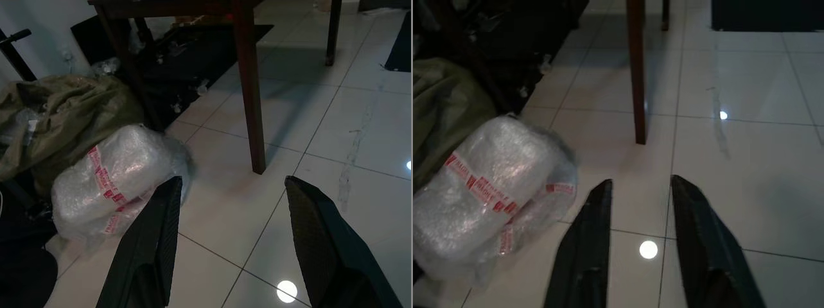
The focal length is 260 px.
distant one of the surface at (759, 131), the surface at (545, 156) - The surface at (759, 131)
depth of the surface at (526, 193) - 72.4 cm
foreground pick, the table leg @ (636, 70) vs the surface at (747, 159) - The table leg @ (636, 70)
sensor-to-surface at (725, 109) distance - 109.9 cm
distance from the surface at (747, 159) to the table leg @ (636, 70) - 51.7 cm
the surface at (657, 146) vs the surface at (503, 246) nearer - The surface at (503, 246)
